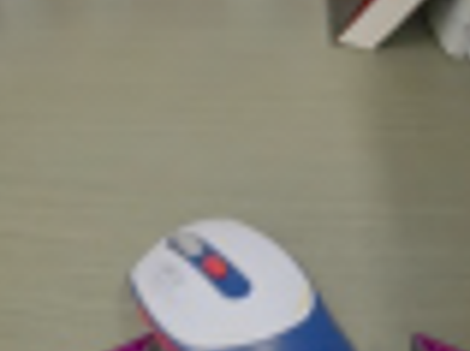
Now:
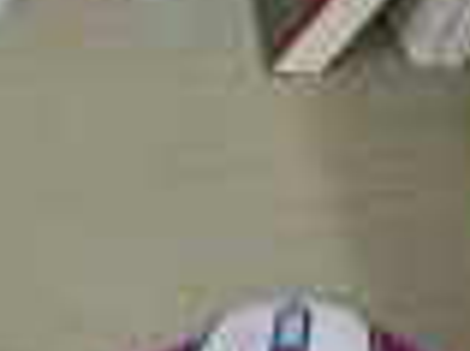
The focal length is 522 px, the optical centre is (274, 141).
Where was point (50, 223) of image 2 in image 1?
[147, 112]
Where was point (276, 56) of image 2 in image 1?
[338, 32]
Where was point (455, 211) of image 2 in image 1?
[465, 146]
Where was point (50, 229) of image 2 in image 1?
[146, 116]
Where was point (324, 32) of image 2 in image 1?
[377, 16]
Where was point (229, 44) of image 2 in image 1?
[304, 24]
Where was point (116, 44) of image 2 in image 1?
[215, 13]
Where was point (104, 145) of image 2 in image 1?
[198, 71]
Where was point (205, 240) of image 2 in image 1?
[268, 135]
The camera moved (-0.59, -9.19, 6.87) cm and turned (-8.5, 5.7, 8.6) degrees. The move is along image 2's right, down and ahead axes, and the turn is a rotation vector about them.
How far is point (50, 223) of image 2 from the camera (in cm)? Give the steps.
Same point in image 1: (147, 112)
Lens distortion: too large to triangulate
Estimated depth ≈ 24.3 cm
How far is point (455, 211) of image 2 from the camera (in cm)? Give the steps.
Same point in image 1: (465, 146)
Lens distortion: too large to triangulate
Estimated depth ≈ 24.2 cm
